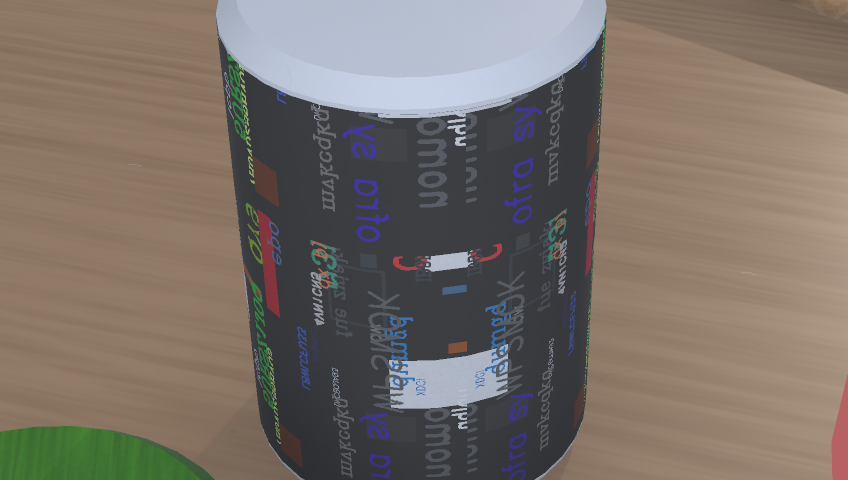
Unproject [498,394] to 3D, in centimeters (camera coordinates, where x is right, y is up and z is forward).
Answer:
(1.5, -3.1, 33.9)

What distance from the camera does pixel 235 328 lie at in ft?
1.346

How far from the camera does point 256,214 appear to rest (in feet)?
1.072

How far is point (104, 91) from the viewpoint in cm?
49.5

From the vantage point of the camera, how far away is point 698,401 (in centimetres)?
38.7

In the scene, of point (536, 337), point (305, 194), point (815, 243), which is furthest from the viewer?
point (815, 243)

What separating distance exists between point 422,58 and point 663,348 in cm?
13.1

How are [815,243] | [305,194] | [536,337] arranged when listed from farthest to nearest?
1. [815,243]
2. [536,337]
3. [305,194]

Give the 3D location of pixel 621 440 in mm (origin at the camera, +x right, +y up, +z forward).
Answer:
(44, -45, 378)

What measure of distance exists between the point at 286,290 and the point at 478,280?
0.128 ft

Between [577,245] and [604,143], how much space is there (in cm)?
13.9

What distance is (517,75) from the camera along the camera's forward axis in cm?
29.7

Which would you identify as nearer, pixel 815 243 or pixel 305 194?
pixel 305 194

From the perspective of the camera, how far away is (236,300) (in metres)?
0.419

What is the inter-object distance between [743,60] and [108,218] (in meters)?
0.192

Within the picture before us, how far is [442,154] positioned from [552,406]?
7.7 centimetres

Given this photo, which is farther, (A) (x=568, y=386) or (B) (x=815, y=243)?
(B) (x=815, y=243)

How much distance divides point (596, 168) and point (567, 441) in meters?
0.066

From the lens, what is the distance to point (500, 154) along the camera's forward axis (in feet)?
0.994

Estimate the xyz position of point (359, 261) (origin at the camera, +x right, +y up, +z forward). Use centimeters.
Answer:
(-1.2, -0.4, 31.5)

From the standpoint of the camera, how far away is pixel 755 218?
44.1cm

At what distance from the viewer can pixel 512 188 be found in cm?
30.9
